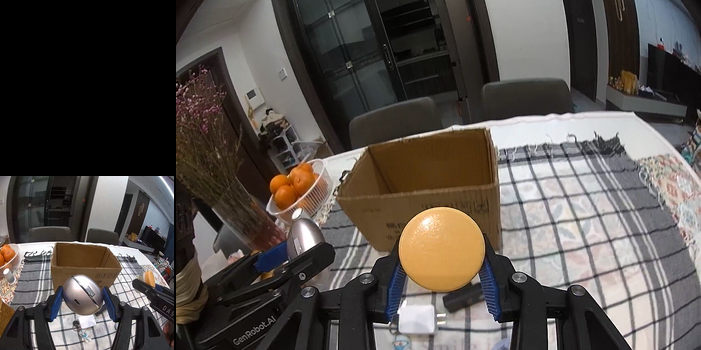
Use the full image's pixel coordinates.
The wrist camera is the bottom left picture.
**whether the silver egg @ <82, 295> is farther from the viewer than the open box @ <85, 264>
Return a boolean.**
False

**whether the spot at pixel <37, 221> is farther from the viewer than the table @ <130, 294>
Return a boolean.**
True

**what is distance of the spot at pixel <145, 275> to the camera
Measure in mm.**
Roughly 123 millimeters.

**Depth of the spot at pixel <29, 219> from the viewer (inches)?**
Roughly 42.2 inches.

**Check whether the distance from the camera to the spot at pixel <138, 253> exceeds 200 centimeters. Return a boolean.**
False

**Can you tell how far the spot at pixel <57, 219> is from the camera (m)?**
Roughly 2.756 meters.

